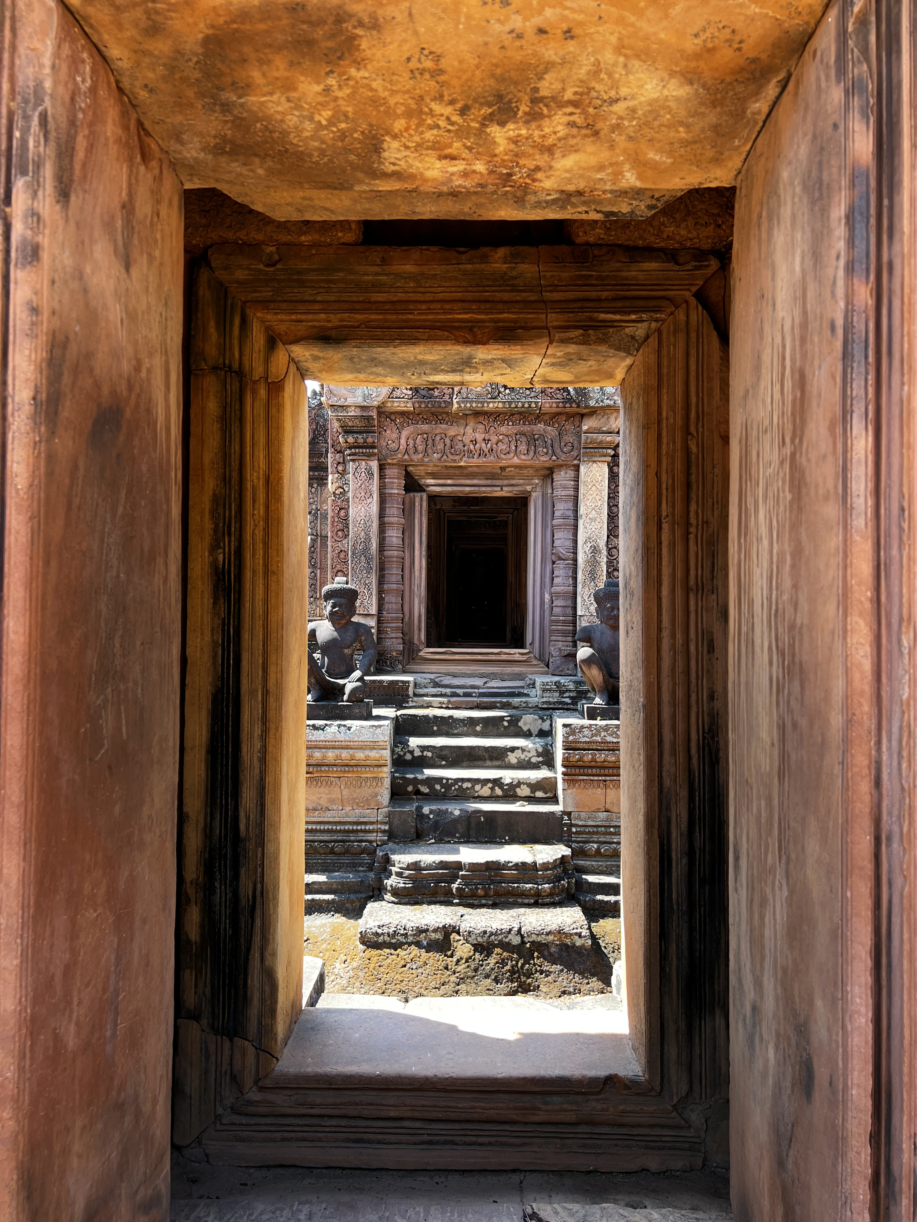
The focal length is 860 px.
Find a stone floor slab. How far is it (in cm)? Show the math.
Pixel: (455, 1046)
Edges: (283, 1054), (627, 1046)
Span in the image = sqrt((627 - 283)**2 + (1054 - 1046)**2) = 344 px
Real span ~ 84.2 cm
Distance from the camera = focal length * real span / span in the image = 860 * 84.2 / 344 = 210.5 cm
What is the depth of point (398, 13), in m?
1.27
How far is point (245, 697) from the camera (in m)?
1.99
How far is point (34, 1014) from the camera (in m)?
1.24
